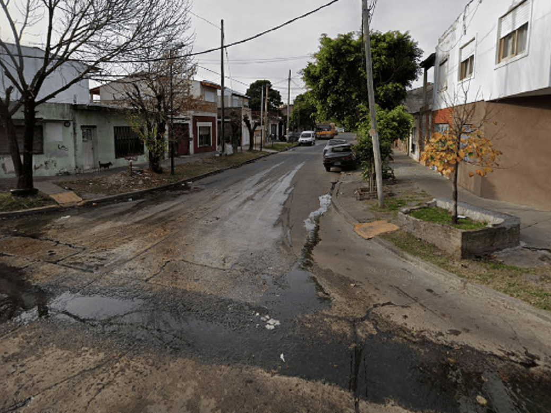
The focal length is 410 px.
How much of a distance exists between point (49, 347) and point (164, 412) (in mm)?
1759

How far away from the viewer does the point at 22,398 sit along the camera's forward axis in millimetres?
3414

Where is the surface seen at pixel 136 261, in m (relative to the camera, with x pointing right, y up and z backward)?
(-2.42, -0.95, -7.06)

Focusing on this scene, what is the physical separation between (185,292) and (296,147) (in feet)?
140

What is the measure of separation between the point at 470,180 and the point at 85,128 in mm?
16647

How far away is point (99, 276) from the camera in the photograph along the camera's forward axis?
6.30 meters

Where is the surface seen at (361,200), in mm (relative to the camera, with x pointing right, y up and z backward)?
(2659, 192, -12917)

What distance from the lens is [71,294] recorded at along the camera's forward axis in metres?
5.63

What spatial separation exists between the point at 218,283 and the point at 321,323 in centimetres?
185

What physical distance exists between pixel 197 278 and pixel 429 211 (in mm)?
5668

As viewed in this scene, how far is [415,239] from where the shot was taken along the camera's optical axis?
838cm

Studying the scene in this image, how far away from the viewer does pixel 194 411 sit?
3.31m

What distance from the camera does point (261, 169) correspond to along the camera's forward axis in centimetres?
2336

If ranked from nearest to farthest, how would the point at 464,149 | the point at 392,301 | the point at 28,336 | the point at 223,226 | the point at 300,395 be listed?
the point at 300,395 < the point at 28,336 < the point at 392,301 < the point at 464,149 < the point at 223,226

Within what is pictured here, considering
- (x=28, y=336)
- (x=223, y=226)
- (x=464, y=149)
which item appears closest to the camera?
(x=28, y=336)

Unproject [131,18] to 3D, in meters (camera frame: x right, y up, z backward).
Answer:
(-4.51, 5.87, -12.72)

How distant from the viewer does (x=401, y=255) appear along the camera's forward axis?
7693mm

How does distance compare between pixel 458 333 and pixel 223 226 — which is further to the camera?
pixel 223 226

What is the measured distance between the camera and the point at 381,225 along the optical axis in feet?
31.7

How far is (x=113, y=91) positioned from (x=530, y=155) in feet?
86.8

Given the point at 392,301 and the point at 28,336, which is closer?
the point at 28,336

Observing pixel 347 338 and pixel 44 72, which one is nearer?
pixel 347 338

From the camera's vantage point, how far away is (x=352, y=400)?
11.6ft
